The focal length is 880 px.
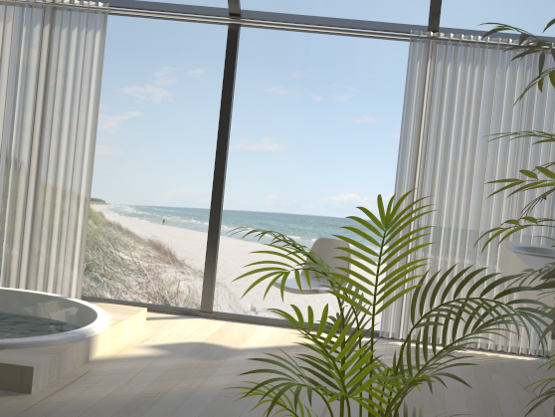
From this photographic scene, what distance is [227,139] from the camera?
20.2ft

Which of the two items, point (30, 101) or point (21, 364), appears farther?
point (30, 101)

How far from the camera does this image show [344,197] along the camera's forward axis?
16326mm

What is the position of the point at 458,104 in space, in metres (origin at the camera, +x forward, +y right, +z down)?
(5.80, 1.21, -0.69)

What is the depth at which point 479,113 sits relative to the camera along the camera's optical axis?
572 cm

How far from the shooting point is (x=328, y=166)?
643 inches

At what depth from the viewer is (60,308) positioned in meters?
5.65

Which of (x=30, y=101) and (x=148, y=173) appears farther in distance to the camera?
(x=148, y=173)

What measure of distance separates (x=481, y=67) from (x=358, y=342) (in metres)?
3.71

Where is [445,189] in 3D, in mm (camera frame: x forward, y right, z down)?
(5787, 1114, -125)

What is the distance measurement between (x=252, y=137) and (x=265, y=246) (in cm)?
203

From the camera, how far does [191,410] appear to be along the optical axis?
4.07 meters

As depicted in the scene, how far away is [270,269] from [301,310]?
14050 millimetres

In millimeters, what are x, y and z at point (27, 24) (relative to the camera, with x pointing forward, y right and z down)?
(6242, -1736, -1284)

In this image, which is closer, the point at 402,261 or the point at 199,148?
the point at 402,261

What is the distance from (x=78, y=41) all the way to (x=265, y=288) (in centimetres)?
1077

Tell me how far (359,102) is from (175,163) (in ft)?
11.7

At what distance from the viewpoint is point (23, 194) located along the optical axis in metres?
6.33

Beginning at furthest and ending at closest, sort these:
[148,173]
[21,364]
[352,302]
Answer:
[148,173] → [21,364] → [352,302]

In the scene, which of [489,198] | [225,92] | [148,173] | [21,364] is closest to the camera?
[21,364]

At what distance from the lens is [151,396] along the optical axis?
4240mm

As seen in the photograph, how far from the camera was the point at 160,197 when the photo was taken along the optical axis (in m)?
16.2

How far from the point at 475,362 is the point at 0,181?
3478mm
